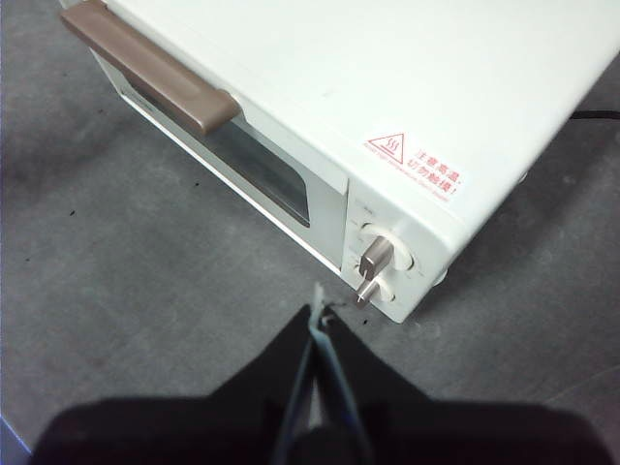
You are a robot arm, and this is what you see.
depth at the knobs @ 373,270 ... 0.24 m
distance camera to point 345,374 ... 0.09 m
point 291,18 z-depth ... 0.25 m
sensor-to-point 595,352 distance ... 0.37 m
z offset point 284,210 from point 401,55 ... 0.11 m
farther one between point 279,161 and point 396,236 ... Point 279,161
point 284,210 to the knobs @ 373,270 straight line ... 0.13 m
